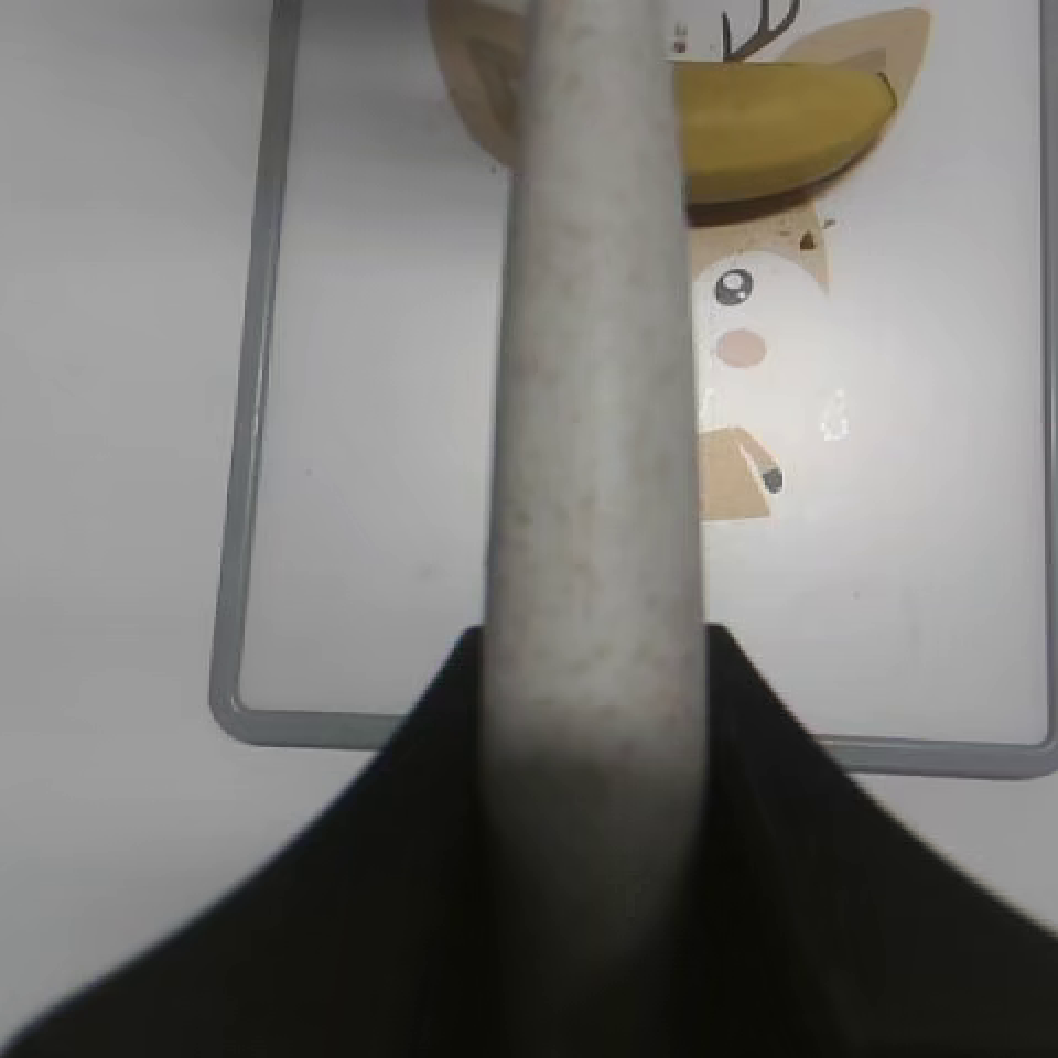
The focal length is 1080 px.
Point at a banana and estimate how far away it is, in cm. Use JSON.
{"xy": [768, 126], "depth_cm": 27.4}
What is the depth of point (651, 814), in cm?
8.2
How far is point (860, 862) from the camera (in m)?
0.07
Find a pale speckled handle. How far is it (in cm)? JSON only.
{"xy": [596, 671], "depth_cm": 8.2}
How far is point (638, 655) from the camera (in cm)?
8.2
